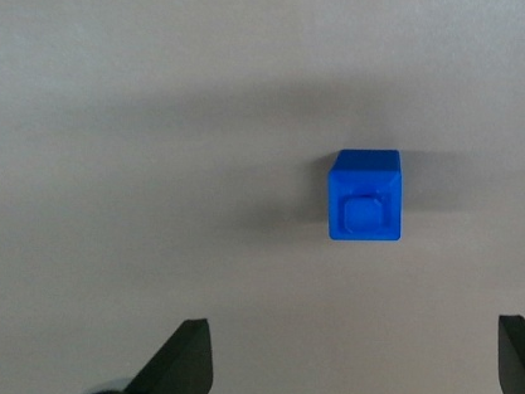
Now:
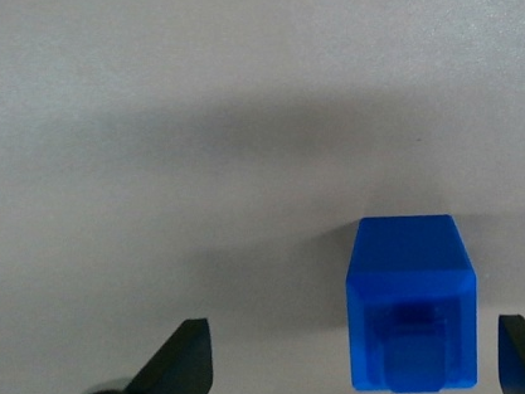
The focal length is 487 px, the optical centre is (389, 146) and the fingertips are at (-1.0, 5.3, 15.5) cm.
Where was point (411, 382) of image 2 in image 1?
[362, 229]
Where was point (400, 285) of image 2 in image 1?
[359, 178]
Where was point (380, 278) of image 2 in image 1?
[348, 175]
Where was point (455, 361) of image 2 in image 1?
[386, 223]
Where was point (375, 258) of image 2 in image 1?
[346, 166]
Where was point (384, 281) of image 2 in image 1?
[350, 176]
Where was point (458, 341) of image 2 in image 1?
[389, 212]
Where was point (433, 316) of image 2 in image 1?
[376, 195]
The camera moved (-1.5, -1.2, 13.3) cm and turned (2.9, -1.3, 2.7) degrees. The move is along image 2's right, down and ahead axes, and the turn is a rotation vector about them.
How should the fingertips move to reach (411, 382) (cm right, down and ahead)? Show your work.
Same point in image 1: (362, 229)
Lens distortion: small
Without the rotation = (362, 229) rotated by (-2.9, 1.3, -2.7) degrees = (377, 255)
Shift in y = 255 - 382 = -127 px
Pixels from centre = 255 - 146 = 109 px
Depth = (focal length * move down - pixels from centre * move ahead) / shift = (487 * (-1.2) - 109 * 13.3) / (-127) = (-584.4 - 1449.7) / (-127) = -2034.1 / (-127) = 16.0 cm
Right of the camera = (x - centre x) * depth / focal length = (411 - 389) * 16.0 / 487 = 0.7 cm
Down from the camera = (y - centre y) * depth / focal length = (382 - 146) * 16.0 / 487 = 7.8 cm
Offset = (right, down, depth) - fingertips = (0.7, 7.8, 16.0) - (-1.0, 5.3, 15.5) = (1.7, 2.5, 0.5) cm
Between the fingers? no
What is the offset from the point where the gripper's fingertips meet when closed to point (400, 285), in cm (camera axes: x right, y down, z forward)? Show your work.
Same point in image 1: (359, 178)
Lens distortion: small
Without the rotation = (359, 178) rotated by (-2.9, 1.3, -2.7) degrees = (372, 204)
Shift in y = 204 - 285 = -81 px
Pixels from centre = 204 - 146 = 58 px
Depth = (focal length * move down - pixels from centre * move ahead) / shift = (487 * (-1.2) - 58 * 13.3) / (-81) = (-584.4 - 771.4) / (-81) = -1355.8 / (-81) = 16.7 cm
Right of the camera = (x - centre x) * depth / focal length = (400 - 389) * 16.7 / 487 = 0.4 cm
Down from the camera = (y - centre y) * depth / focal length = (285 - 146) * 16.7 / 487 = 4.8 cm
Offset = (right, down, depth) - fingertips = (0.4, 4.8, 16.7) - (-1.0, 5.3, 15.5) = (1.4, -0.5, 1.2) cm
Between the fingers? maybe
